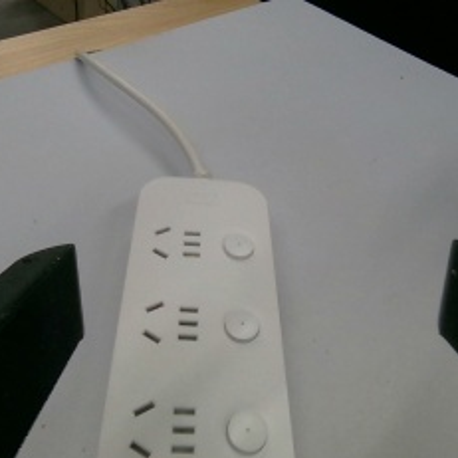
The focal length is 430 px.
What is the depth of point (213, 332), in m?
0.17
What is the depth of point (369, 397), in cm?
19.6
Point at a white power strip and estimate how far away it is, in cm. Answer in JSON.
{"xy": [197, 421], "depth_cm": 15.2}
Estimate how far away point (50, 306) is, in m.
0.09
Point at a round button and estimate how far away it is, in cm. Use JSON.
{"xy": [240, 322], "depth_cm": 17.8}
